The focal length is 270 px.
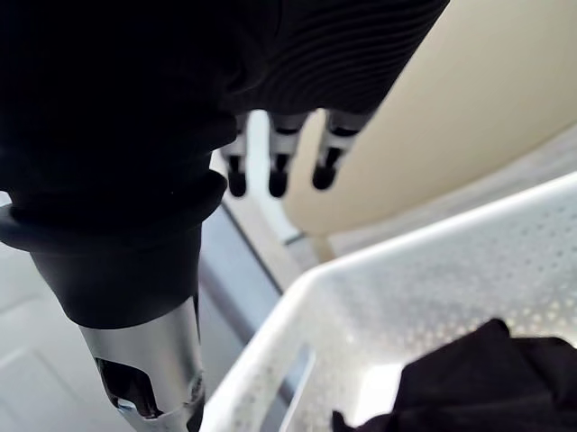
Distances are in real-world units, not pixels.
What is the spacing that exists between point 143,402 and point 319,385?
7.07 inches

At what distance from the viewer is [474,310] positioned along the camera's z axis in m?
0.24

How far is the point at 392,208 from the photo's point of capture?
357 mm

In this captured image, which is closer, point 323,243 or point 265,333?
point 265,333

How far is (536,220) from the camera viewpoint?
0.683 feet

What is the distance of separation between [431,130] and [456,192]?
0.323 ft

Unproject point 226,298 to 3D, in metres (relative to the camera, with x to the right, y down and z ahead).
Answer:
(-0.095, 0.125, 0.475)

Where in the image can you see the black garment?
(478,378)

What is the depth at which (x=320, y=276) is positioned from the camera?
29.2 cm

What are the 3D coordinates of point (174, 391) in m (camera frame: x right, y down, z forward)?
(-0.032, 0.050, 0.082)

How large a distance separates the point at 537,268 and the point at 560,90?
0.19 m

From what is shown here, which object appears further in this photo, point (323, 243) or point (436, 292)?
point (323, 243)

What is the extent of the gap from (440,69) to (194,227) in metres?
0.37

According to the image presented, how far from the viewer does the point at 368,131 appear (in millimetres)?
360

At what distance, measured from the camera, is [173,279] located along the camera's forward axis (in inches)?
2.62

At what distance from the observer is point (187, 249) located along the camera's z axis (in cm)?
6.6

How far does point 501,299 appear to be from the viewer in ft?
0.75

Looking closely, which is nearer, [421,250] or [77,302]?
[77,302]
